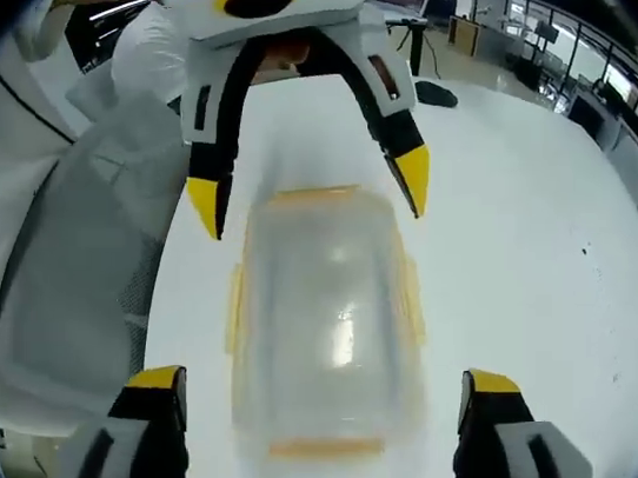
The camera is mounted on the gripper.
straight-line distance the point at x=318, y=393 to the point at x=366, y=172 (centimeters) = 24.9
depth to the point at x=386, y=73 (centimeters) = 10.5
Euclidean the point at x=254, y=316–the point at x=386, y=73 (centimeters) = 21.2
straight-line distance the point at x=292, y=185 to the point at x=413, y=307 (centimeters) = 19.5
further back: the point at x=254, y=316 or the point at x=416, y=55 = point at x=416, y=55
